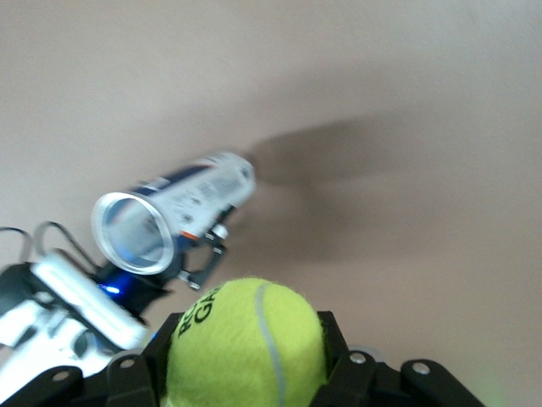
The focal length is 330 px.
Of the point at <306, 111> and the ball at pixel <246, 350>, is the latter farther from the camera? No
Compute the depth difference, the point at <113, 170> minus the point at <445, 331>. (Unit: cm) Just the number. 7.8
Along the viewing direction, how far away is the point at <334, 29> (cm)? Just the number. 38.1
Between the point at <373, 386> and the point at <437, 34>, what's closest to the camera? point at <373, 386>
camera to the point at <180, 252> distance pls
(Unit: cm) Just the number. 32.1
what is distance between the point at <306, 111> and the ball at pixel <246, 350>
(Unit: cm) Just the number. 36.7
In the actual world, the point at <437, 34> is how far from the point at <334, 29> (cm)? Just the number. 11.2
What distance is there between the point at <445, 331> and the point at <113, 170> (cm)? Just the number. 63.0
